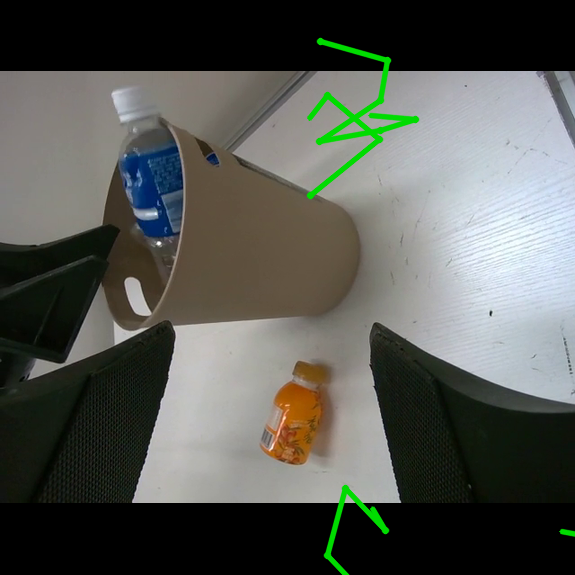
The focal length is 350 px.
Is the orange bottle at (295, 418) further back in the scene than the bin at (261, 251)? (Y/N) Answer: Y
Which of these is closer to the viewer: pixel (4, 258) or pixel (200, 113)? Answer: pixel (4, 258)
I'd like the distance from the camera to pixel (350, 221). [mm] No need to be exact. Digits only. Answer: 435
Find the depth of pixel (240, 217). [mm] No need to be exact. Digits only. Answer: 285
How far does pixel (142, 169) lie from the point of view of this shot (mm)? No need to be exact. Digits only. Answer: 279
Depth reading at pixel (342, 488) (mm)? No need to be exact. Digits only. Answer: 434
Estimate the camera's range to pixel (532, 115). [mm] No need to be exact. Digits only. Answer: 314
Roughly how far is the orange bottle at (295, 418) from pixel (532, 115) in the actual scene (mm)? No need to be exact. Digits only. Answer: 391
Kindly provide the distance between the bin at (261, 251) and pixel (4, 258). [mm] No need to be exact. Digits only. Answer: 246
